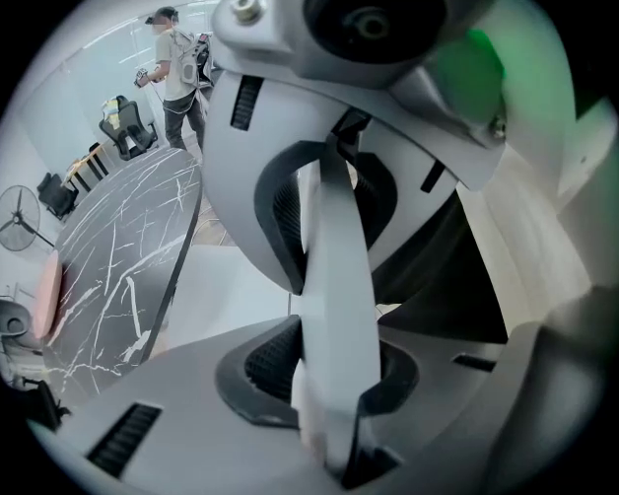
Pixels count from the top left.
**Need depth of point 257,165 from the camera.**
0.046 meters.

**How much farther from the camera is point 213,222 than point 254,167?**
0.991 meters.

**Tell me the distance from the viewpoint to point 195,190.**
0.238 meters.

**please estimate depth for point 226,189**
0.052 meters.

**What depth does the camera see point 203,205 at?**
1.110 meters.

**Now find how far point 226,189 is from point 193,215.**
0.229 meters.

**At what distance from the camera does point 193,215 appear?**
0.211 meters.

